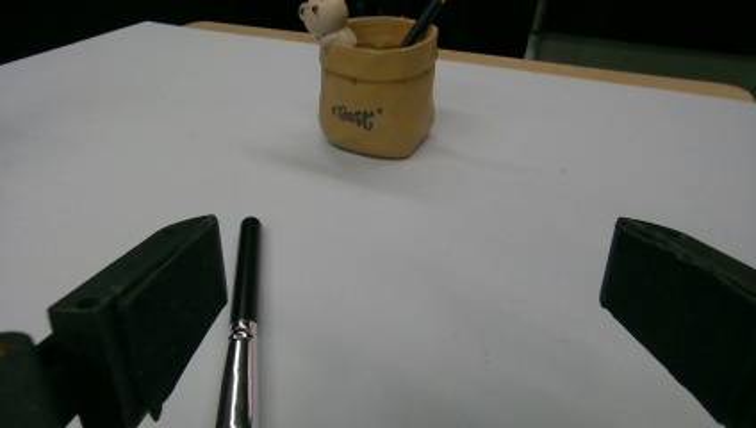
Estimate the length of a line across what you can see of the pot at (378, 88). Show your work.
True size ~ 7.5 cm
Edges: (321, 87), (432, 87)
Size in the image = 432 - 321 = 111 px
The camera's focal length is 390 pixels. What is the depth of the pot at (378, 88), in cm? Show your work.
Distance from the camera = focal length * true size / size in the image = 390 * 7.5 / 111 = 26.4 cm
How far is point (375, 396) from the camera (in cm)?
15.2
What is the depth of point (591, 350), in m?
0.165
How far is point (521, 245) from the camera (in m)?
0.213
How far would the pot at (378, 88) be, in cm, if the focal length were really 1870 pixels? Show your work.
Distance from the camera = focal length * true size / size in the image = 1870 * 7.5 / 111 = 126.4 cm
